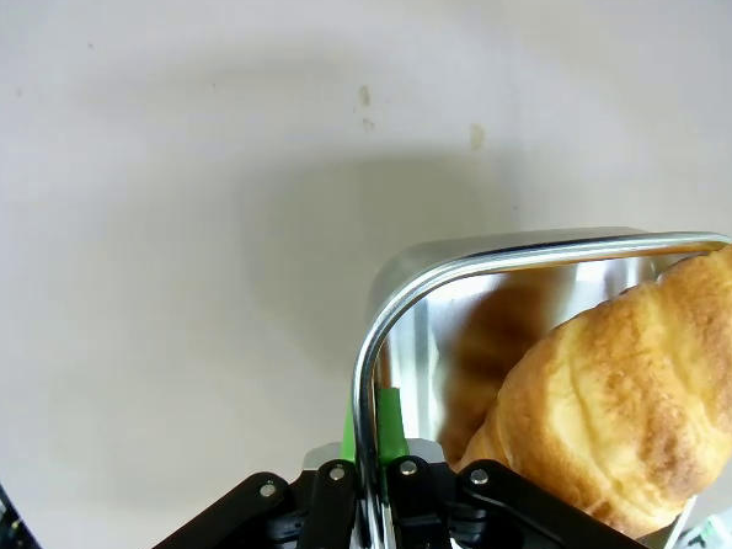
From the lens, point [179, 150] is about 20.0 cm away.
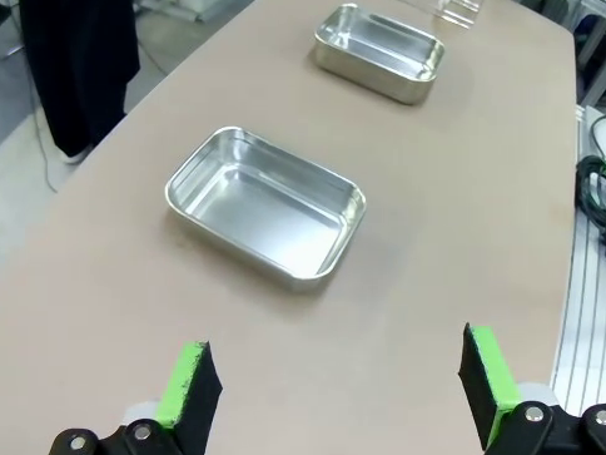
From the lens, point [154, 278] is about 44.3 cm away.
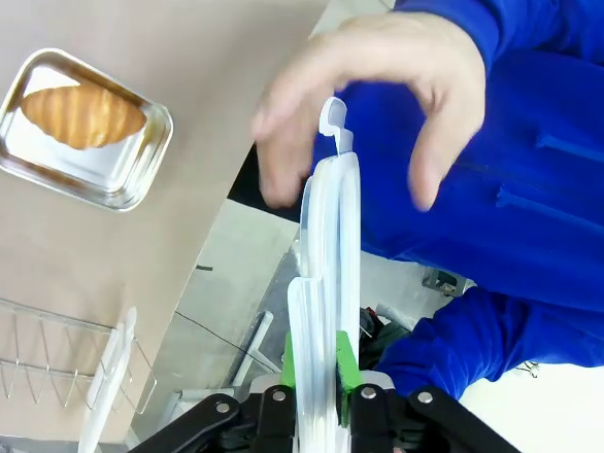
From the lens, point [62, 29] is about 30.4 cm away.
